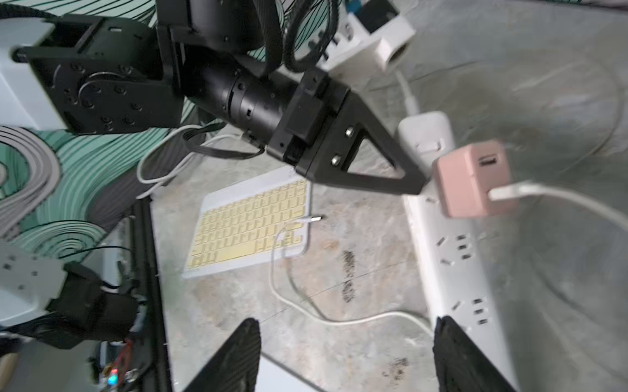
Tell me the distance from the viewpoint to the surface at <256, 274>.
16.2 inches.
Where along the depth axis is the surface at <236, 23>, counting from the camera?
7.1 inches.
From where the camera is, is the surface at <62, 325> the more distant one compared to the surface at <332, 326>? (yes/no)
Yes.
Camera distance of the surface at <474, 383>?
2.6 inches.
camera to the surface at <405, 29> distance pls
8.2 inches.
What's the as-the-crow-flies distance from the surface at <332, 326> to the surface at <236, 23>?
11.3 inches.
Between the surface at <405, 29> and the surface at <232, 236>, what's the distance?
15.0 inches.
